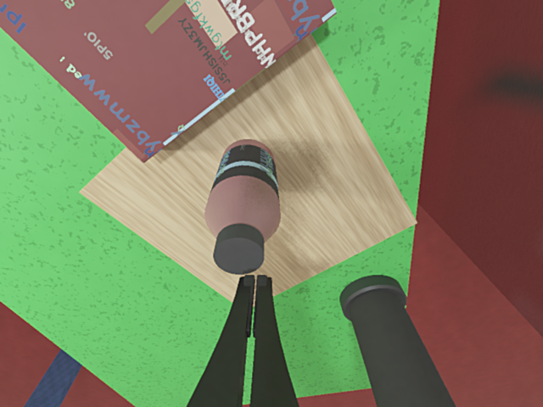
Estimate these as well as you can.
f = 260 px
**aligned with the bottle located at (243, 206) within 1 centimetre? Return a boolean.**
False

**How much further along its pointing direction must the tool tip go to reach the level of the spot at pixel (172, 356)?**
12.3 centimetres.

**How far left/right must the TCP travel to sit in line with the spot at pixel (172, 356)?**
Left 16.7 centimetres.

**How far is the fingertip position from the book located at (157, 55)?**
16.3 centimetres.

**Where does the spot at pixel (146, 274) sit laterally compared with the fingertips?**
Left 15.8 centimetres.

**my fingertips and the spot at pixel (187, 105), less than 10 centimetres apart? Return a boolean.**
False

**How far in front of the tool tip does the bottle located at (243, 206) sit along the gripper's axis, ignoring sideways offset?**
3.4 centimetres.

